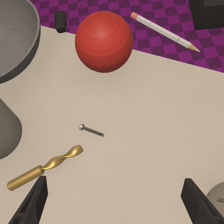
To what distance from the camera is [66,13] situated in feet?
1.00

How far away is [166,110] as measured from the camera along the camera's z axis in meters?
0.23

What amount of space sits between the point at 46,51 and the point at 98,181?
195 millimetres

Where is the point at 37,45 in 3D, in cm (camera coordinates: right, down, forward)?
(-9.2, -8.1, 24.0)

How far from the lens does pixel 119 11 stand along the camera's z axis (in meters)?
0.30

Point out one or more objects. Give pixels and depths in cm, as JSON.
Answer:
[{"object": "pencil", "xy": [163, 31], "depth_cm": 26.6}, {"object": "bolt", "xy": [90, 130], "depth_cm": 22.9}, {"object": "plug", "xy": [60, 21], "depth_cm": 28.4}, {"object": "ball", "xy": [103, 41], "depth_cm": 20.2}]

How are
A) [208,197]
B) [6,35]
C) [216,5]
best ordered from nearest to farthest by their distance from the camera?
[208,197], [216,5], [6,35]

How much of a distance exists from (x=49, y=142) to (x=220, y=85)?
0.699ft

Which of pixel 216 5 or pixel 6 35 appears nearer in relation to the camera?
pixel 216 5

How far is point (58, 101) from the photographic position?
25.3cm

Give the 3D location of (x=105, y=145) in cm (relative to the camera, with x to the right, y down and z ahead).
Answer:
(-0.8, 3.8, 22.7)

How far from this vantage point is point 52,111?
24.8 cm

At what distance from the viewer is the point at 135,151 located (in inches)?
8.73

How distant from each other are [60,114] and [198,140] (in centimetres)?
16.4

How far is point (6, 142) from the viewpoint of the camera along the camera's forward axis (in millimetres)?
208

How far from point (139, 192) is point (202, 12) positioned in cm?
22.0

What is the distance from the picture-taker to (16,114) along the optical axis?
25.2 cm

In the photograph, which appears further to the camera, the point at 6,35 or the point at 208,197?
the point at 6,35
